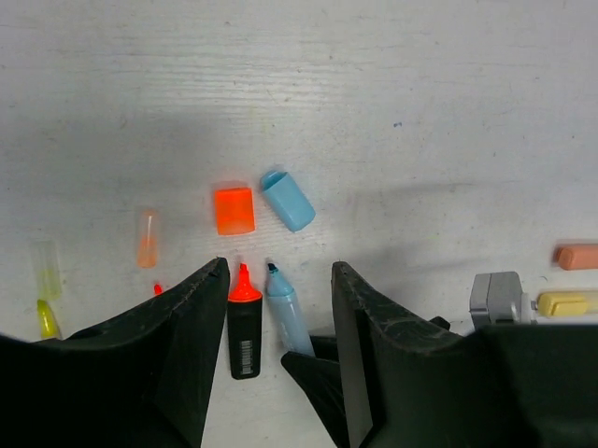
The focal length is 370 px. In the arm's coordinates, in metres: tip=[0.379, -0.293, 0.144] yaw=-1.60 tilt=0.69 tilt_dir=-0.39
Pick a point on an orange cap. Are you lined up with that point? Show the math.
Orange cap: pixel (235, 219)
Going straight down, the gripper lands at: (239, 212)
Error right in the picture: about -0.003 m
Error up in the picture: about -0.005 m
Picture right, in the arm's axes = (cos(yaw), sin(yaw)) = (cos(-1.60), sin(-1.60)) = (-0.029, -1.000)
Picture up, in the arm's axes = (-sin(yaw), cos(yaw)) = (1.000, -0.029)
Move = error right * picture right + error up * picture up = -0.003 * (-0.029, -1.000) + (-0.005) * (1.000, -0.029) = (-0.005, 0.003) m
New position = tip + move = (0.379, -0.293) + (-0.005, 0.003) = (0.374, -0.290) m
Length of the move = sqrt((-0.005)^2 + 0.003^2) = 0.006 m
Lined up (within 0.02 m)? 0.006 < 0.02, so yes
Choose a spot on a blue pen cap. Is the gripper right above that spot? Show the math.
Blue pen cap: pixel (281, 190)
Going straight down, the gripper lands at: (239, 212)
Error right in the picture: about 0.029 m
Error up in the picture: about 0.015 m
Picture right, in the arm's axes = (cos(yaw), sin(yaw)) = (cos(-1.60), sin(-1.60)) = (-0.029, -1.000)
Picture up, in the arm's axes = (-sin(yaw), cos(yaw)) = (1.000, -0.029)
Move = error right * picture right + error up * picture up = 0.029 * (-0.029, -1.000) + 0.015 * (1.000, -0.029) = (0.014, -0.029) m
New position = tip + move = (0.379, -0.293) + (0.014, -0.029) = (0.393, -0.322) m
Length of the move = sqrt(0.014^2 + (-0.029)^2) = 0.032 m
Lined up (within 0.02 m)? 0.032 >= 0.02, so no
